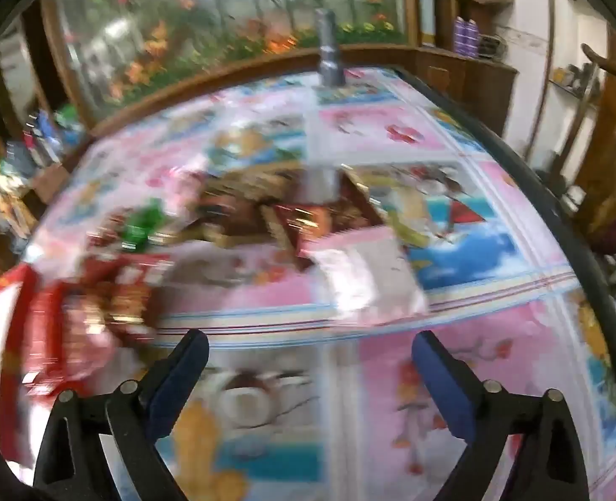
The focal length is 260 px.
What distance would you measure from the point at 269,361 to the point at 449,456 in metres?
0.103

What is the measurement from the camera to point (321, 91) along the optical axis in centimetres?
39.1

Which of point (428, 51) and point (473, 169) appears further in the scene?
point (428, 51)

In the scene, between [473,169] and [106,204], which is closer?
[473,169]

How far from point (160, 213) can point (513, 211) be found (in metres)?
0.296

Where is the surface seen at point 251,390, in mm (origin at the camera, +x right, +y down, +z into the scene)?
(-28, 70, 115)

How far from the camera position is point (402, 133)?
251 mm

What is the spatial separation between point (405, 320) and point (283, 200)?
4.29 inches

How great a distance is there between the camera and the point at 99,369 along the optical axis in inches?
5.10

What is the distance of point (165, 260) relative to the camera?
0.152 meters

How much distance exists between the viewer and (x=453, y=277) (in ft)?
0.442

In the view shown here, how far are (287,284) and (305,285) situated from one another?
0.011 metres

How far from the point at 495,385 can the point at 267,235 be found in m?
0.142

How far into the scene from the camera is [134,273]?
14.4 centimetres

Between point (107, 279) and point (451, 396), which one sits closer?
point (451, 396)

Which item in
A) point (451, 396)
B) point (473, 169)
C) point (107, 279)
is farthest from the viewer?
point (473, 169)

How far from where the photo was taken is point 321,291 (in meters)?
0.146

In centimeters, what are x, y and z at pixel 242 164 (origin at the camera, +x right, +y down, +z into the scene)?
(-6.8, -9.0, 25.7)

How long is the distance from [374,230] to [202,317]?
0.118 meters

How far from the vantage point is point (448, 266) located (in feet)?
0.459

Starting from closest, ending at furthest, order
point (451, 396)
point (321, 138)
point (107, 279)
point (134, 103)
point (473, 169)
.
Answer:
point (451, 396)
point (107, 279)
point (473, 169)
point (321, 138)
point (134, 103)

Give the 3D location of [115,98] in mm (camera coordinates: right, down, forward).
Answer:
(-1056, -847, 940)

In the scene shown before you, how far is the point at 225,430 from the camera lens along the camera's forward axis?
0.333ft
